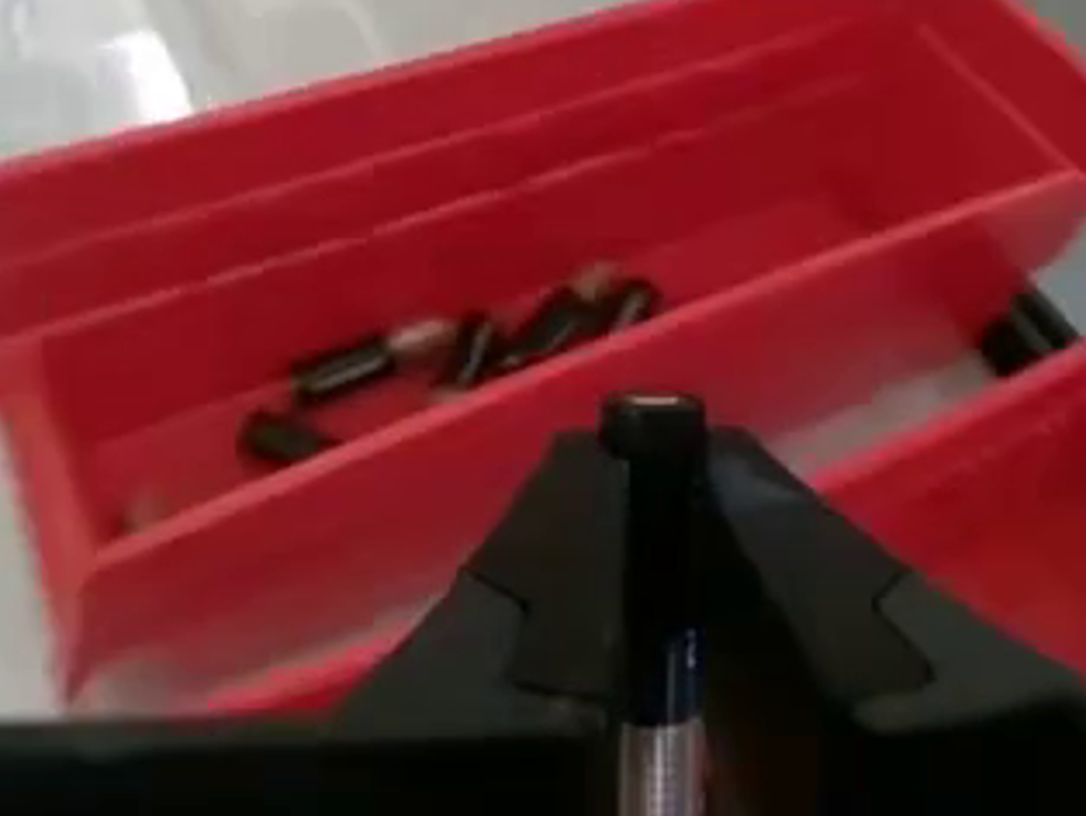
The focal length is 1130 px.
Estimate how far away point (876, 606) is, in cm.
7.0
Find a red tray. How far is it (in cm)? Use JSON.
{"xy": [811, 136], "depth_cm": 38.2}
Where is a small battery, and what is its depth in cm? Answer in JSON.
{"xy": [351, 364], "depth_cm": 32.9}
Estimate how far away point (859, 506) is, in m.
0.244
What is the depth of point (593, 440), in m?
0.102
